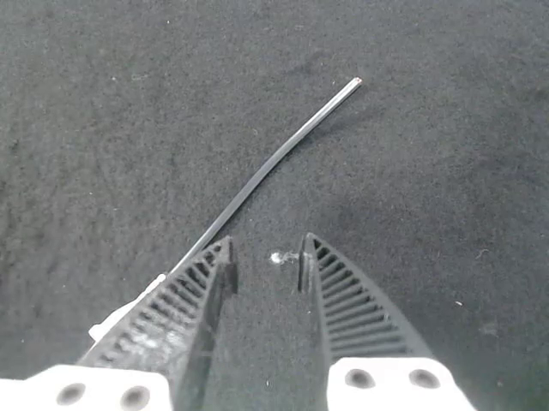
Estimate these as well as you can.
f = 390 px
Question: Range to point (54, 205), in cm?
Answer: The estimated depth of point (54, 205) from the camera is 20.6 centimeters.

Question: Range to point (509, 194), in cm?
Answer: The estimated depth of point (509, 194) from the camera is 17.0 centimeters.

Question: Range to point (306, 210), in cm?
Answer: The estimated depth of point (306, 210) from the camera is 18.2 centimeters.

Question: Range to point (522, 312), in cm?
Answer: The estimated depth of point (522, 312) from the camera is 15.5 centimeters.

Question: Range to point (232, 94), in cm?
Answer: The estimated depth of point (232, 94) from the camera is 20.9 centimeters.

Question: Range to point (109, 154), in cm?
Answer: The estimated depth of point (109, 154) from the camera is 21.0 centimeters.

